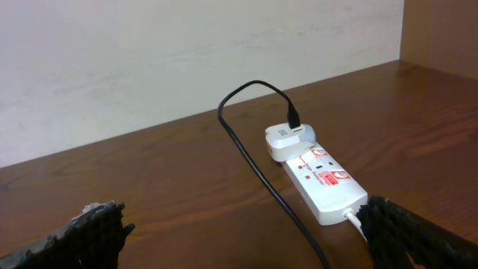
how far r the fingers from the power strip at pixel (x=334, y=195)
Use mm. Reply in plain English. The gap from the gripper tips to the power strip at pixel (x=334, y=195) is around 216mm.
